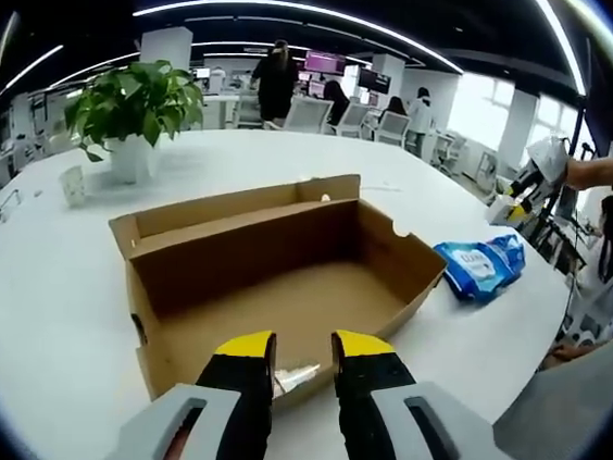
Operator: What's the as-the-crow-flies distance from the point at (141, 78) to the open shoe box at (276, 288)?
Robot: ~18.2 in
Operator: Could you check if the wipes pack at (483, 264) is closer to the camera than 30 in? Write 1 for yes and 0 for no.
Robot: 1
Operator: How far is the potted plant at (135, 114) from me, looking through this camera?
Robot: About 12.7 in.
